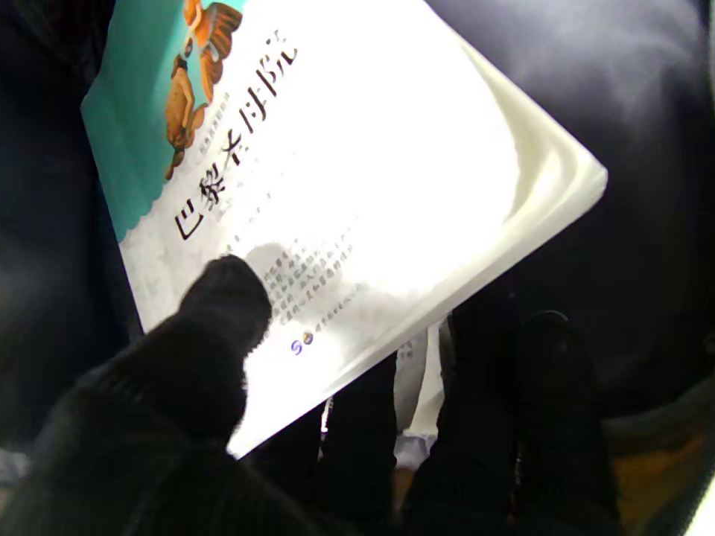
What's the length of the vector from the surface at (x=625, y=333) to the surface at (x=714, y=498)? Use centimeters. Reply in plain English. The surface at (x=714, y=498) lies at a distance from the surface at (x=625, y=333) of about 5.2 cm.
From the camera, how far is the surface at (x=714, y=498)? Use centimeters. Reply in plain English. The range from the camera to the surface at (x=714, y=498) is 11.4 cm.
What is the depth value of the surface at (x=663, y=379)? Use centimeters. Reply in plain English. Along the camera's viewing axis, the surface at (x=663, y=379) is 11.9 cm out.
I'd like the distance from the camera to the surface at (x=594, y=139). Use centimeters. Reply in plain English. The surface at (x=594, y=139) is at a depth of 12.2 cm.
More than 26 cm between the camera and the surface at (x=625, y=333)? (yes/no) no
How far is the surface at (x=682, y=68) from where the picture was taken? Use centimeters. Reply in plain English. Relative to the camera, the surface at (x=682, y=68) sits at a depth of 11.0 cm.
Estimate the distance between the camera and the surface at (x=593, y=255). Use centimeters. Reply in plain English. Looking through the camera, the surface at (x=593, y=255) is about 12.6 cm away.
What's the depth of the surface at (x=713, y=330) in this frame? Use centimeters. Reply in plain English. The surface at (x=713, y=330) appears at a camera distance of 11.2 cm.
